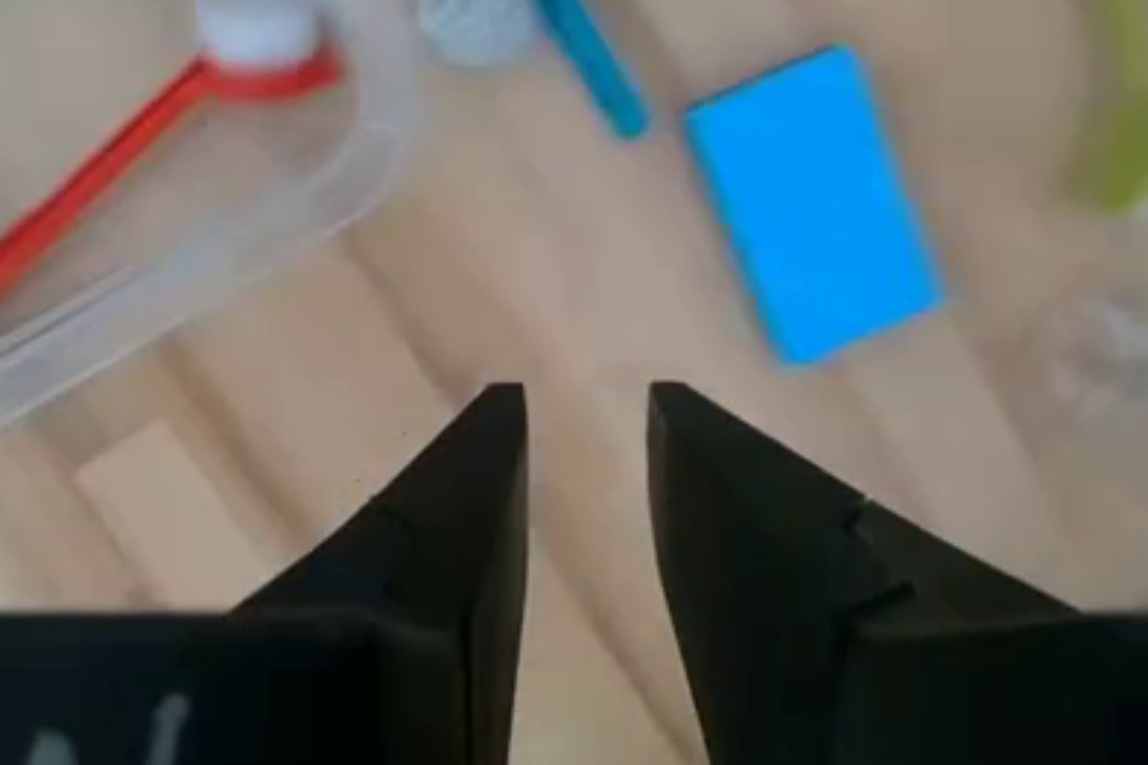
### After a pan to centre the blue sponge that goes twice as far as needed, on which side of centre does the blue sponge end up, right or left?
left

### The blue sponge sits toward which compass direction, east or west, if this photo was taken with the camera level and looking south?
west

